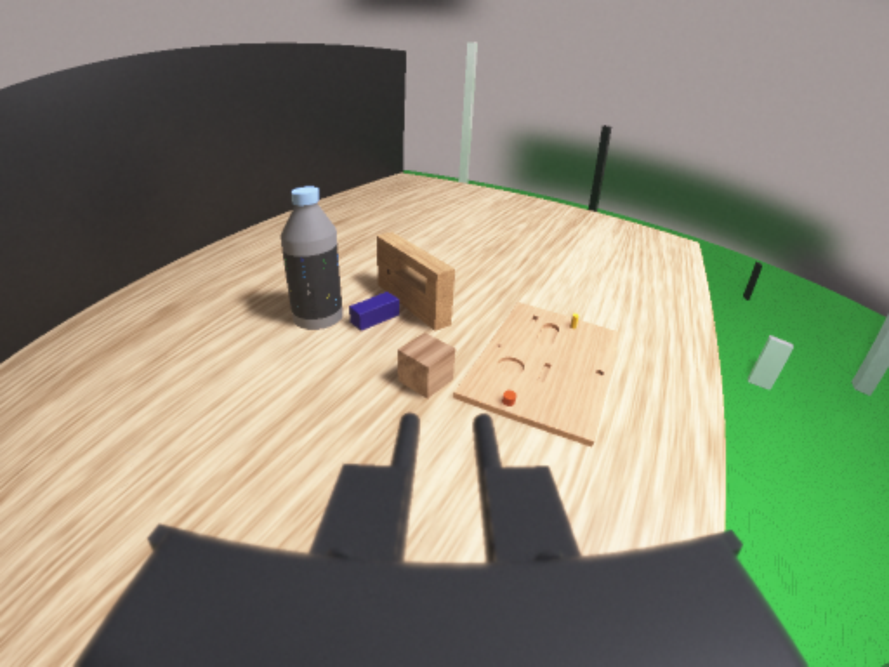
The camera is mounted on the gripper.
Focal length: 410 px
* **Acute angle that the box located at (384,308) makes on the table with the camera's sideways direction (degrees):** 43
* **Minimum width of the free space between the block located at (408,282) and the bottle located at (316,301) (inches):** 2.8
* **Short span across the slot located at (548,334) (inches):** 0.8
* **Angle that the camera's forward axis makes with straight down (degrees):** 56
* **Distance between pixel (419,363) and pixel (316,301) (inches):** 6.3
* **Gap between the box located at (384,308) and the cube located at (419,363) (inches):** 3.6
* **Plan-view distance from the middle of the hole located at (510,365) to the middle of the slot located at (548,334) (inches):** 3.2
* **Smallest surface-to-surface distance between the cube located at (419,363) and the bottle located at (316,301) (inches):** 5.1
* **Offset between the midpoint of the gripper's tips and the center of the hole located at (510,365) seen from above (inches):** 9.8
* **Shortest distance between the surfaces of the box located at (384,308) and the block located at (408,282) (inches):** 0.7
